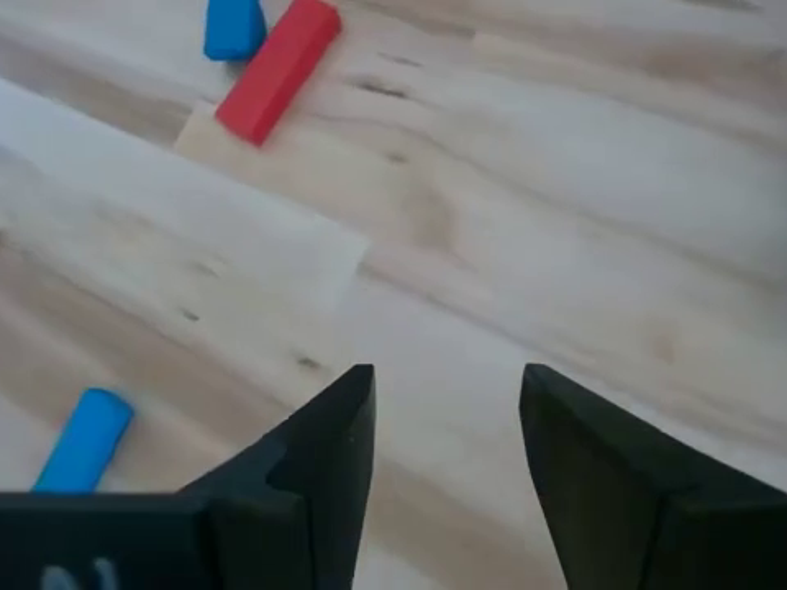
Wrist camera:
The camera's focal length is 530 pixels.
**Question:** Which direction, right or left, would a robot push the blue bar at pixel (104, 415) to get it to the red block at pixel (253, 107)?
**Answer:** right

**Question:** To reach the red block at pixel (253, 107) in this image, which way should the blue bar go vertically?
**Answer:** up

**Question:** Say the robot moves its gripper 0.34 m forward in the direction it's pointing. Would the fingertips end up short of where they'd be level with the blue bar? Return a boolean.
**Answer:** false

